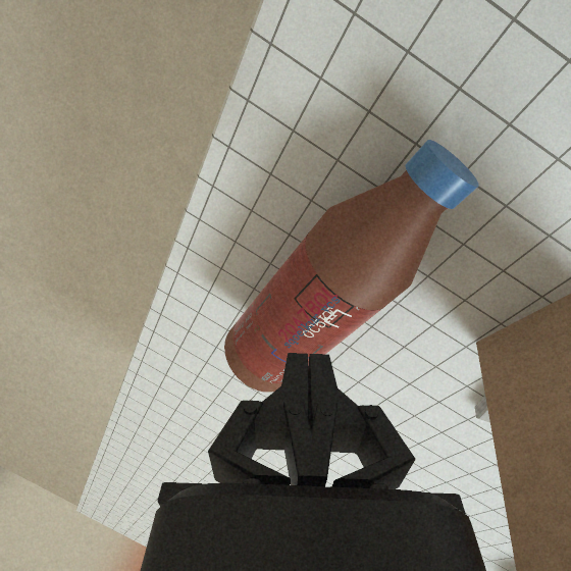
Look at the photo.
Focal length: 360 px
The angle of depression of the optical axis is 50 deg.
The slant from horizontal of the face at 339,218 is 69 deg.
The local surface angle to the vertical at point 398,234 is 65 deg.
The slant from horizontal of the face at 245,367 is 19 deg.
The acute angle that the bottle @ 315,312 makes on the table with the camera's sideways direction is 58 deg.
